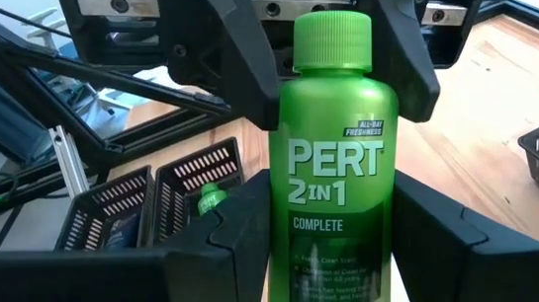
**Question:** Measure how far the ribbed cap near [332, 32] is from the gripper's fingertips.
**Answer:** Distance is 5.0 cm.

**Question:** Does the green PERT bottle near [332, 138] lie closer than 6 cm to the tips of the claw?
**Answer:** Yep

